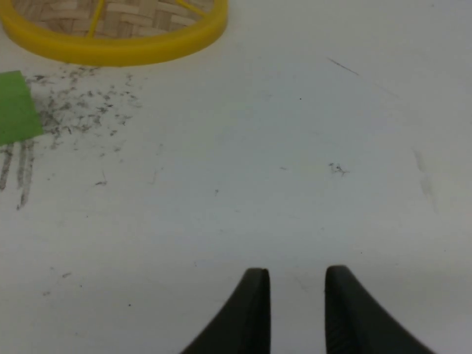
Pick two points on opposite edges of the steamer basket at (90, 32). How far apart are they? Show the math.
Real span ~ 18.9 cm
Opposite edges: (7, 32), (222, 32)
Apparent span = 222 - 7 = 215 px
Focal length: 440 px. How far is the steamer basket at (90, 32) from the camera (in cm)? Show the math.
Depth = focal length * real span / apparent span = 440 * 18.9 / 215 = 38.7 cm
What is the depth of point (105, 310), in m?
0.224
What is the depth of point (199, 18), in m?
0.425
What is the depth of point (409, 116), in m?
0.372
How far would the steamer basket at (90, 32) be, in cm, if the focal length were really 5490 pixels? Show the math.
Depth = focal length * real span / apparent span = 5490 * 18.9 / 215 = 482.6 cm
